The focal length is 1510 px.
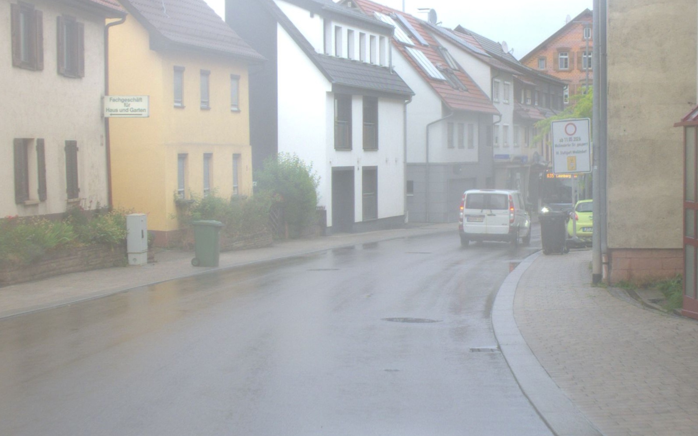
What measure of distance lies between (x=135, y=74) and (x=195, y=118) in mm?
2223

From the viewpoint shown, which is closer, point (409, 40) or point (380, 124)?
point (380, 124)

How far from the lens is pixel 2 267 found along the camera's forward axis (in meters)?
26.5

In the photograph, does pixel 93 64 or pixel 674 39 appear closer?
pixel 674 39

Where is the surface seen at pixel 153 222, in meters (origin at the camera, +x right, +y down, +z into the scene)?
(-4.37, 0.11, 33.74)

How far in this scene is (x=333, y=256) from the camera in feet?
185

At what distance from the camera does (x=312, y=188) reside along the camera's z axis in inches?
2062

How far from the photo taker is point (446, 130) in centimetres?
7464

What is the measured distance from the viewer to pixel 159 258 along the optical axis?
3411cm

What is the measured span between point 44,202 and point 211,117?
1390 centimetres

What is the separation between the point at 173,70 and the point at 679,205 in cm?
1863

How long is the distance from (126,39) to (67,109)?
965 centimetres

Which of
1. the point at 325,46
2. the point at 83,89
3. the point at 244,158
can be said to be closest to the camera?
the point at 83,89

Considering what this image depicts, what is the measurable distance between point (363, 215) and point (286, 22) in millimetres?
8372

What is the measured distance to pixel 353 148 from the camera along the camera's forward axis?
57.9 m

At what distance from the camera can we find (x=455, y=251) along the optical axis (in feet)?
151

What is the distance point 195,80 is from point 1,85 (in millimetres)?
14683

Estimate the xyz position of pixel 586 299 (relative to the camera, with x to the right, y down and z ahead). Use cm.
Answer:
(365, 126, 2333)

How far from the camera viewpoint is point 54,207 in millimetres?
30924

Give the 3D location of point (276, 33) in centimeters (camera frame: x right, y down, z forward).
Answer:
(-270, -690, 5672)

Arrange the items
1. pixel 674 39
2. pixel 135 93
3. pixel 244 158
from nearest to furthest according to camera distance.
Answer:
pixel 674 39, pixel 135 93, pixel 244 158

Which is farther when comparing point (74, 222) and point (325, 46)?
point (325, 46)

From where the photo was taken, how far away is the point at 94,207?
3260 cm
